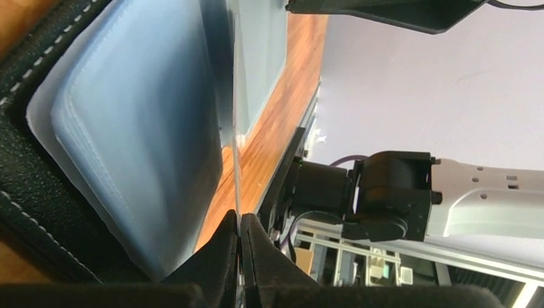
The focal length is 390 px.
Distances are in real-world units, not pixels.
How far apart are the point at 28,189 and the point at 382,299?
2.21 inches

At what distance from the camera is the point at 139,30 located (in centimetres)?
7.6

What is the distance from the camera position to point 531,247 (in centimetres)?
71.2

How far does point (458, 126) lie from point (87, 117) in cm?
70.3

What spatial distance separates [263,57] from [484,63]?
1.916ft

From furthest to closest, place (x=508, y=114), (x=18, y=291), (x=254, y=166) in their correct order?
(x=508, y=114) → (x=254, y=166) → (x=18, y=291)

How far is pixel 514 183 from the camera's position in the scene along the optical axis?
362mm

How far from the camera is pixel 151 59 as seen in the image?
8.2 cm

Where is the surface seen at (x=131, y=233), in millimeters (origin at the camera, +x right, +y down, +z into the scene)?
(-32, 18, 84)

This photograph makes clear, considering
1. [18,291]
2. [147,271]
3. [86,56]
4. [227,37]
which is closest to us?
[18,291]

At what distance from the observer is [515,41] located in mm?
602

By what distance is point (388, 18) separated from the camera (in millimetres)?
181

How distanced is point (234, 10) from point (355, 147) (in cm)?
64.0

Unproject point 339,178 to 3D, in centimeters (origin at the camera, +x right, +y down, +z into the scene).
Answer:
(6.9, 2.6, 40.4)

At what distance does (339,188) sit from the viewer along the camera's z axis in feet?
1.31

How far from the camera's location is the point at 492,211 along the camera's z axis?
1.160ft

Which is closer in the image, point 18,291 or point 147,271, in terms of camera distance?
point 18,291

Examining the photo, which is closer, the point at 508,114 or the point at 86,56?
the point at 86,56

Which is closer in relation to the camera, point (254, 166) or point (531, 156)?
point (254, 166)

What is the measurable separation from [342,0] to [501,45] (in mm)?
556

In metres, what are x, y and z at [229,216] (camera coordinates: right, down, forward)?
(-0.016, 0.023, 0.136)

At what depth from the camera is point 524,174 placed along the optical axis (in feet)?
1.21

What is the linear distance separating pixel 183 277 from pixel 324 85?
64.7 cm
